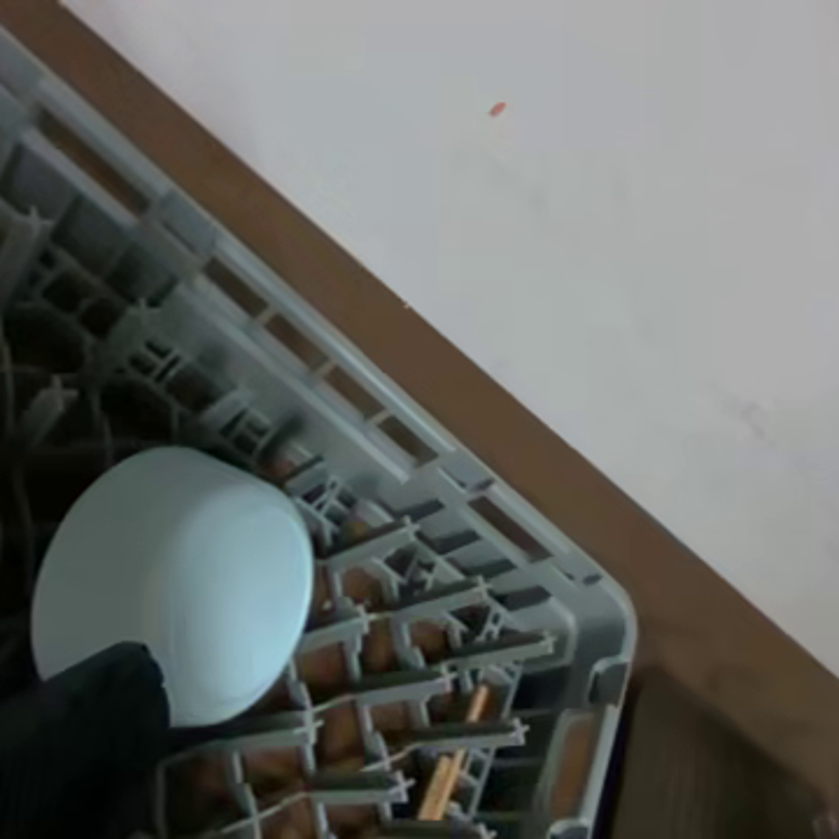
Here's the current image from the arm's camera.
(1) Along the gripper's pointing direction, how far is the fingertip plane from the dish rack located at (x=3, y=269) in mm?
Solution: 264 mm
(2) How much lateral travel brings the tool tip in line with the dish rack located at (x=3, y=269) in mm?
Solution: 233 mm to the left
